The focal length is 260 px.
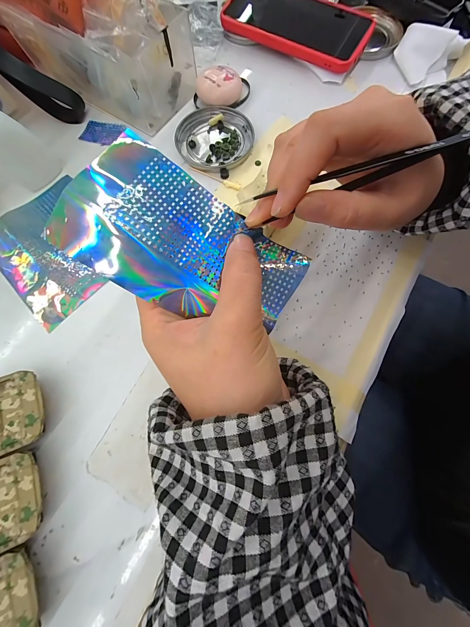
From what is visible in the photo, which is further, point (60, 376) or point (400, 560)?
point (400, 560)

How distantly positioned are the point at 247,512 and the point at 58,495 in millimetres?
170

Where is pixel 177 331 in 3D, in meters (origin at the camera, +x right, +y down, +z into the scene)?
(-0.029, 0.007, 0.140)

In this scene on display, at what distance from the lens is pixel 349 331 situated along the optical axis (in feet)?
0.700

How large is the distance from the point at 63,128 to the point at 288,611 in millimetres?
417

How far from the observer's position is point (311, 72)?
266mm

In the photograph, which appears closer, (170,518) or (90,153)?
(170,518)

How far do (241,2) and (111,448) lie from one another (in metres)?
0.516

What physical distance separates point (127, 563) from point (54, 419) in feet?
0.353

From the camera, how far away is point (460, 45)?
24.3cm

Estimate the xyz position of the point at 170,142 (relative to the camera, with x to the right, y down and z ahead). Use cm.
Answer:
(-6.8, -18.5, 26.0)

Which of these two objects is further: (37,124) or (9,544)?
(37,124)

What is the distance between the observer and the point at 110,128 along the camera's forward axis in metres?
0.266

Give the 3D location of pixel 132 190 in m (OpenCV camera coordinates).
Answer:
(-0.051, -0.064, 0.127)

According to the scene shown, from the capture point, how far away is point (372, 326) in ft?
0.698

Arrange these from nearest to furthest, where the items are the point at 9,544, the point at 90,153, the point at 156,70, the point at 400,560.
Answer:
the point at 9,544 → the point at 156,70 → the point at 90,153 → the point at 400,560

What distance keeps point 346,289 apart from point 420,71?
0.917ft

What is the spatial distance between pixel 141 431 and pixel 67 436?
5.5 cm

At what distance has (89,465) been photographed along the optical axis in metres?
0.210

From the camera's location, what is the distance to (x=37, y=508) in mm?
188

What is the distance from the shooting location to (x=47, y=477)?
8.25 inches

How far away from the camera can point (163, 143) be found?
258 mm

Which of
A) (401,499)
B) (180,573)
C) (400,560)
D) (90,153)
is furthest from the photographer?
(400,560)
